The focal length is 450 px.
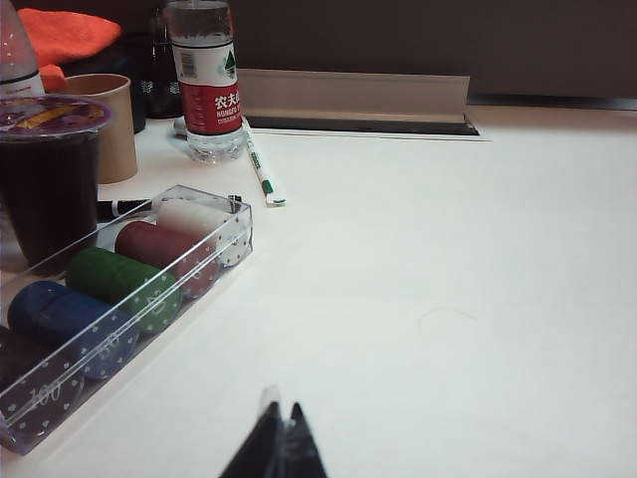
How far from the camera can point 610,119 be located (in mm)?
672

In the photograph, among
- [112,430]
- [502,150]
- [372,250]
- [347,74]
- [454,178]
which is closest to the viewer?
[112,430]

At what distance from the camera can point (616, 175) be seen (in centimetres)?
51.4

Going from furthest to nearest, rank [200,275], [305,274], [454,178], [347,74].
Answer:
[347,74] > [454,178] > [305,274] > [200,275]

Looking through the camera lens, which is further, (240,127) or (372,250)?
(240,127)

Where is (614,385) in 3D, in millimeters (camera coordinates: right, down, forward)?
(171, 87, 269)

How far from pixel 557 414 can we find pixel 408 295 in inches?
4.72

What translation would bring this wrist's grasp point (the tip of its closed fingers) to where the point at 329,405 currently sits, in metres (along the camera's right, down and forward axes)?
(0.011, 0.055, 0.158)

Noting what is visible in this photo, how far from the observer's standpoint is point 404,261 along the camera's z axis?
0.368 m

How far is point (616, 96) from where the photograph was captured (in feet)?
2.300

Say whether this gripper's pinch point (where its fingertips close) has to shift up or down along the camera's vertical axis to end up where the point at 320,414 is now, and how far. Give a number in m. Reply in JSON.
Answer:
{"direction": "down", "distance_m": 0.058}

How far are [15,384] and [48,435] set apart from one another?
4.4 cm

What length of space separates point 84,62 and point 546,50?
2.020 feet

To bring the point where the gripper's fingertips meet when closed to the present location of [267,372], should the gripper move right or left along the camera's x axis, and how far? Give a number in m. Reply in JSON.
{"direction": "left", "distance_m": 0.026}

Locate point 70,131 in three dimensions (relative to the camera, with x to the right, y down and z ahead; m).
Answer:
(-0.163, -0.069, 0.288)

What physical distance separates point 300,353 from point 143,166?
327 mm

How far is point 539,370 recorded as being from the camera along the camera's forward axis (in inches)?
10.93

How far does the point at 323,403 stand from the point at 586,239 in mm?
289

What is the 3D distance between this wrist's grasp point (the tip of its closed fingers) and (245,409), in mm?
169

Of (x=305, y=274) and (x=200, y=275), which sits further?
(x=305, y=274)

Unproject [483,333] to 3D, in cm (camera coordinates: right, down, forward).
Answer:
(10.5, 6.2, 30.3)

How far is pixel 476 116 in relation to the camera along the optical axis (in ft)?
2.228

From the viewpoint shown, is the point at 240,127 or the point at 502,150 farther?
the point at 502,150

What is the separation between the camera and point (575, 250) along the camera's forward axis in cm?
38.7

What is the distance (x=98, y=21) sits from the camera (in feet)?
1.822

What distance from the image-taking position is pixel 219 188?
46.7 cm

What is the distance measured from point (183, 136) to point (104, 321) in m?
0.382
